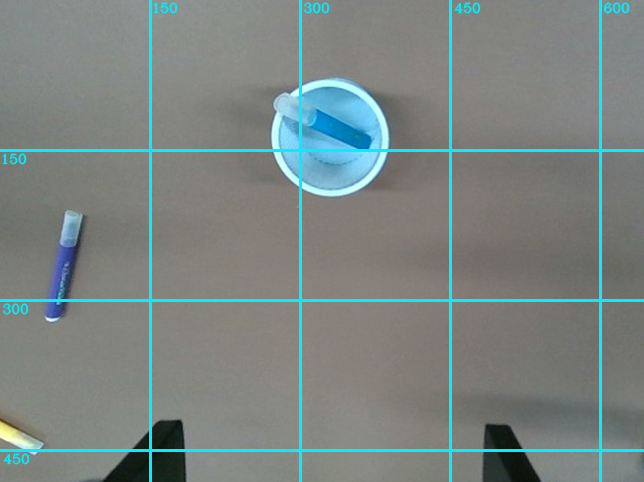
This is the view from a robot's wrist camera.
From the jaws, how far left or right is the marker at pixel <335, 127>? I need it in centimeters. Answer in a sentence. The side-to-side move that centers the gripper on the marker at pixel <335, 127> is 1.7 cm to the left.
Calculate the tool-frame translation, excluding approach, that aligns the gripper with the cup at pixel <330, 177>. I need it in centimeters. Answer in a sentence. The in-plane displacement between the gripper axis and the cup at pixel <330, 177> amounts to 2.3 cm to the left and 9.1 cm up.
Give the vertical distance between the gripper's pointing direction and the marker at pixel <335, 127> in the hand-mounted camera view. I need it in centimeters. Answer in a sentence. Relative to where the jaws point in the wrist view, the marker at pixel <335, 127> is 13.2 cm up.
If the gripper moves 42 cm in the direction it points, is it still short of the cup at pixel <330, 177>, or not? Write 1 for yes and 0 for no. 0
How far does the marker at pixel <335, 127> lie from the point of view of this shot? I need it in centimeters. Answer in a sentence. From the lens, the marker at pixel <335, 127> is about 41.7 cm away.
